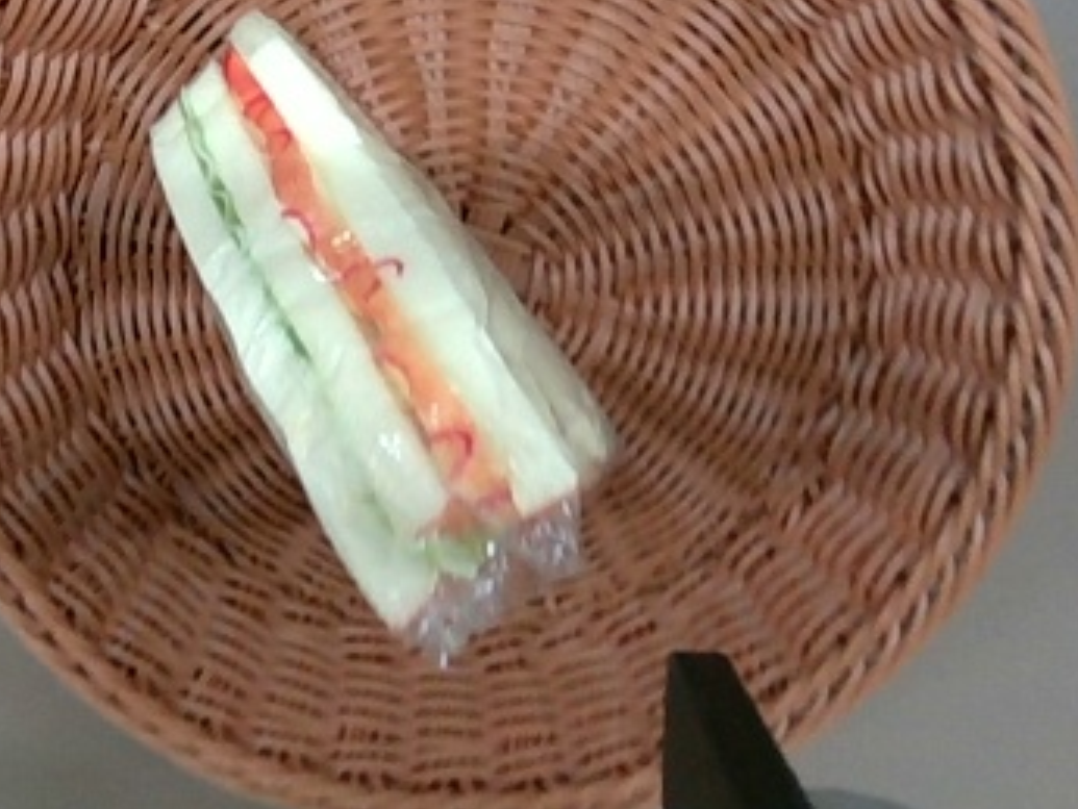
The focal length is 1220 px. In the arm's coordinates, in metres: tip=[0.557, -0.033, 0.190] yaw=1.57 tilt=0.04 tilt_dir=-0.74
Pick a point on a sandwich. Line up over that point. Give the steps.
Sandwich: at (367, 338)
Spot straight below the gripper: (354, 474)
Offset right in the picture ≈ 0.002 m
Offset up in the picture ≈ 0.024 m
Picture right, in the arm's axes = (cos(yaw), sin(yaw)) = (cos(1.57), sin(1.57)) = (0.001, 1.000)
Picture up, in the arm's axes = (-sin(yaw), cos(yaw)) = (-1.000, 0.001)
Move = offset right × picture right + offset up × picture up = 0.002 × (0.001, 1.000) + 0.024 × (-1.000, 0.001) = (-0.024, 0.002) m
New position = tip + move = (0.557, -0.033) + (-0.024, 0.002) = (0.533, -0.031) m
Distance to move = √((-0.024)² + 0.002²) = 0.024 m
Lined up before moving (within 0.02 m)? 0.024 ≥ 0.02, so no
